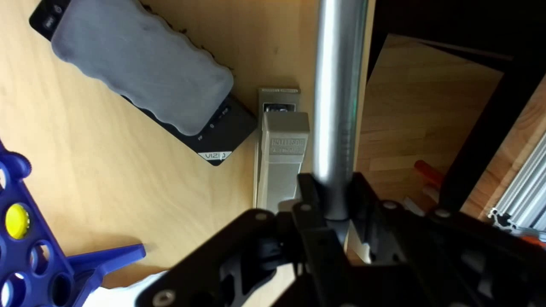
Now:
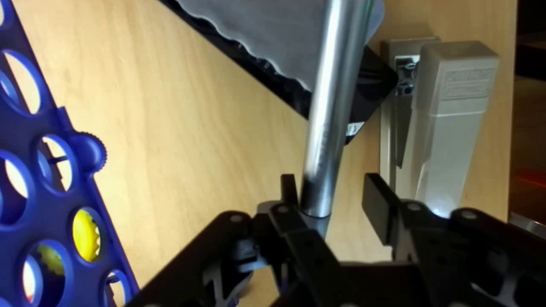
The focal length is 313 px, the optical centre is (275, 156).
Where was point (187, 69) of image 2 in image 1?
[101, 93]
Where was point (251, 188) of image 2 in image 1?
[155, 182]
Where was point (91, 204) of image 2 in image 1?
[22, 200]
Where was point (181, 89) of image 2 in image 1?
[97, 108]
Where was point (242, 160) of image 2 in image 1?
[147, 162]
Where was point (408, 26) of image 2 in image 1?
[278, 79]
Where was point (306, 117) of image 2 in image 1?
[187, 145]
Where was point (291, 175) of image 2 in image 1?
moved
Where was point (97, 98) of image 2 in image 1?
[29, 108]
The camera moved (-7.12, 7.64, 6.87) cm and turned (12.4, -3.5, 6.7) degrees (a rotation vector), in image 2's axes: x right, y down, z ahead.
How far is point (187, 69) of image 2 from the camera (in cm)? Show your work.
Same point in image 1: (101, 93)
Lens distortion: small
Without the rotation = (101, 93) rotated by (-12.4, 3.5, -6.7) degrees = (125, 181)
Disparity in y = 181 − 69 = 112 px
Pixels from centre = 181 − 156 = 25 px
Depth = (focal length × move down − pixels from centre × move ahead) ÷ disparity = (313 × 7.64 − 25 × 6.87) ÷ 112 = (2391.32 − 171.75) ÷ 112 = 2219.57 ÷ 112 = 19.8 cm
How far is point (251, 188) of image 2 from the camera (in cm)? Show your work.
Same point in image 1: (155, 182)
Lens distortion: small
Without the rotation = (155, 182) rotated by (-12.4, 3.5, -6.7) degrees = (179, 264)
Disparity in y = 264 − 188 = 76 px
Pixels from centre = 264 − 156 = 108 px
Depth = (focal length × move down − pixels from centre × move ahead) ÷ disparity = (313 × 7.64 − 108 × 6.87) ÷ 76 = (2391.32 − 741.96) ÷ 76 = 1649.36 ÷ 76 = 21.7 cm
